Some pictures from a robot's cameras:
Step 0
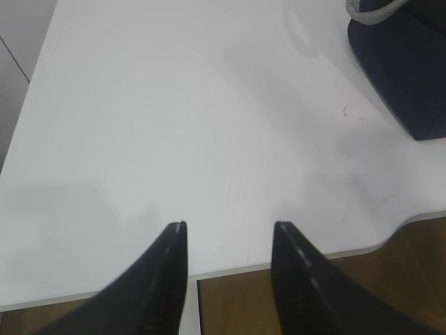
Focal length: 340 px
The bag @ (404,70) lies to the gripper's right.
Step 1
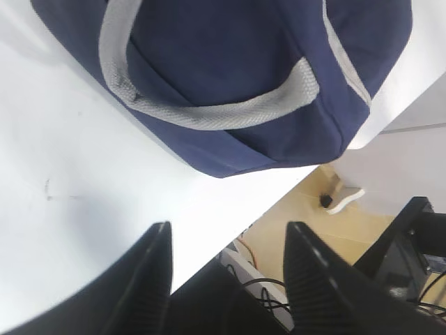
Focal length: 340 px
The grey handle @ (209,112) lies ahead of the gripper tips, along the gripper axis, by 8.7 cm.
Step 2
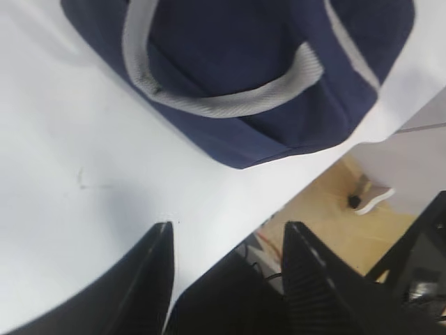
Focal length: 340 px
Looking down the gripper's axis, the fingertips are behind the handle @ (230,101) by 12.0 cm.
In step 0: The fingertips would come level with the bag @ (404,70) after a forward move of 31.1 cm.
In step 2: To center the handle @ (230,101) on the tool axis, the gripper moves 0.2 cm right and 2.6 cm up.
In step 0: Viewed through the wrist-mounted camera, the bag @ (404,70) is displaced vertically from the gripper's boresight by 2.1 cm up.
